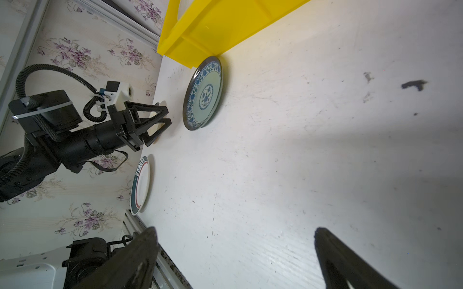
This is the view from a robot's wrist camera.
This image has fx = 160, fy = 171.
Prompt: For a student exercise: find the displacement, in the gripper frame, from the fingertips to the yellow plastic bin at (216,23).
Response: That's 2.6 centimetres left, 13.2 centimetres up and 25.4 centimetres forward.

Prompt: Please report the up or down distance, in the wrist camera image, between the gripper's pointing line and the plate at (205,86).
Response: Roughly 3.1 centimetres up.

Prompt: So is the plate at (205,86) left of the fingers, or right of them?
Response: My answer: left.

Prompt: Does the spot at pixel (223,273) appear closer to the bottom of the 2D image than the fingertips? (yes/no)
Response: Yes.

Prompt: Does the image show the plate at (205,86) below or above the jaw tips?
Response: The plate at (205,86) appears above the jaw tips in the image.

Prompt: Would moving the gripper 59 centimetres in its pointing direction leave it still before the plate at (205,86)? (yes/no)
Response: no

